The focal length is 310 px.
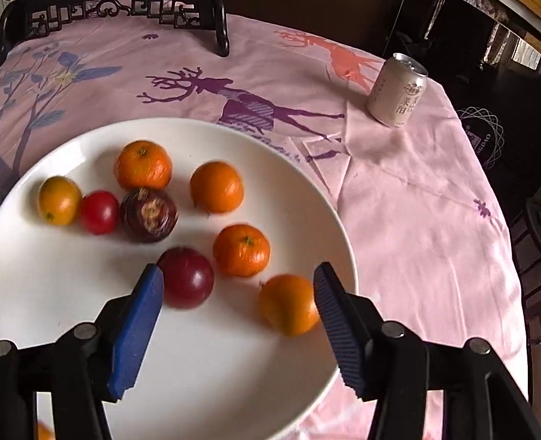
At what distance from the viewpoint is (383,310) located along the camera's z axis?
0.750ft

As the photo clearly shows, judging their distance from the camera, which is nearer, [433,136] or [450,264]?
[450,264]

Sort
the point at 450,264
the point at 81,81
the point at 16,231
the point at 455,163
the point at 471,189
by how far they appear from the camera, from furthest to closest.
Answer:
the point at 455,163, the point at 471,189, the point at 81,81, the point at 450,264, the point at 16,231

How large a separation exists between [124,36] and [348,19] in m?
0.803

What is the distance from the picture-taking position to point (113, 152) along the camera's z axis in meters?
0.230

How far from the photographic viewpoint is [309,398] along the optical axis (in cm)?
15.4

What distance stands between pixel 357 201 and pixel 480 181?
22.0 centimetres

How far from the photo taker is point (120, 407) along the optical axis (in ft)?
0.477

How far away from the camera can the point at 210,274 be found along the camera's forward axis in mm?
181

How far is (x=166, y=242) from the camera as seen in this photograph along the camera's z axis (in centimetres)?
21.4

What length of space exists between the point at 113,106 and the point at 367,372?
324 millimetres

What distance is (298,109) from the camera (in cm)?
35.4

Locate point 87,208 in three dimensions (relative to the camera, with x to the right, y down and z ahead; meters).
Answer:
(-0.123, -0.005, 0.187)

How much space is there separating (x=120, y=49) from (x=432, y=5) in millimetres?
947

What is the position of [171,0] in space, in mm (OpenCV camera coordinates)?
(-149, -340, 382)

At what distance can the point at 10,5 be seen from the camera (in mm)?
267

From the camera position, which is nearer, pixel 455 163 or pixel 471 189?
pixel 471 189

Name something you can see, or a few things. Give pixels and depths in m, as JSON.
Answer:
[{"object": "orange", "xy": [217, 187], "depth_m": 0.215}, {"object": "white plate", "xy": [204, 391], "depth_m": 0.166}, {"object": "black stand", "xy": [114, 6], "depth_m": 0.359}, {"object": "yellow-orange fruit", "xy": [58, 200], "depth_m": 0.176}]
